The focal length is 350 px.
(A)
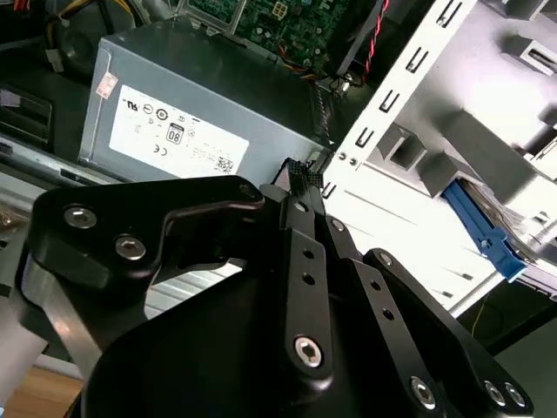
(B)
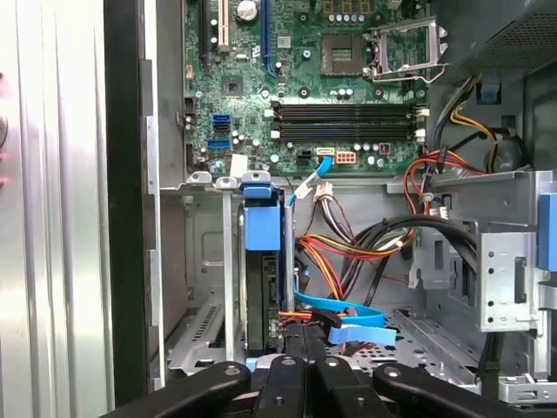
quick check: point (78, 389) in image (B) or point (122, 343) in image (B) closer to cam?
Point (122, 343) in image (B) is closer.
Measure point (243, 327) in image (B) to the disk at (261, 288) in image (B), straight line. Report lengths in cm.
Straight line: 2.8 centimeters.
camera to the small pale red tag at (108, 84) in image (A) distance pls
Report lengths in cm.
That's 18.9 centimeters.
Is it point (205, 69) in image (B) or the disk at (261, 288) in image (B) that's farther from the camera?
It's point (205, 69) in image (B).
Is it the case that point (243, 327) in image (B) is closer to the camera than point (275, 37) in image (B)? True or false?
true
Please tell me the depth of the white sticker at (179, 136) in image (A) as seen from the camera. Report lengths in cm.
Its depth is about 20.4 centimeters.
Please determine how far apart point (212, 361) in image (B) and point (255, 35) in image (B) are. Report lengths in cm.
Close to 29.9 centimeters.
